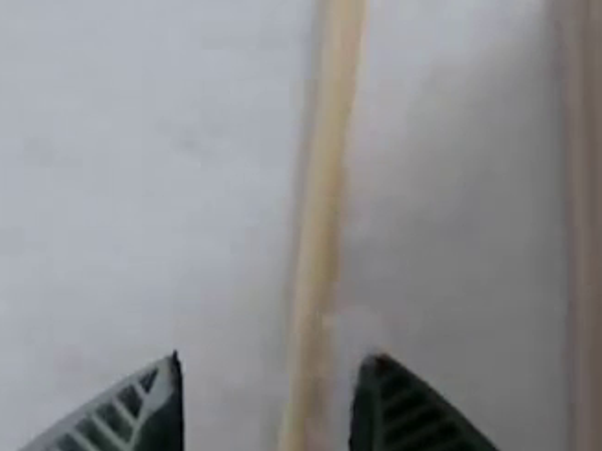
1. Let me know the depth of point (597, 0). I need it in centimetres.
13.8
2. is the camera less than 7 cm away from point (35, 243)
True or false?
False
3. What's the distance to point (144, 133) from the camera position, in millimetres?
140
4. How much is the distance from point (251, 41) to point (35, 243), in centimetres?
5.0
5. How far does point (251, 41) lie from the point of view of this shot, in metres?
0.139
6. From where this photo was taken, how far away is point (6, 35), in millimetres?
138
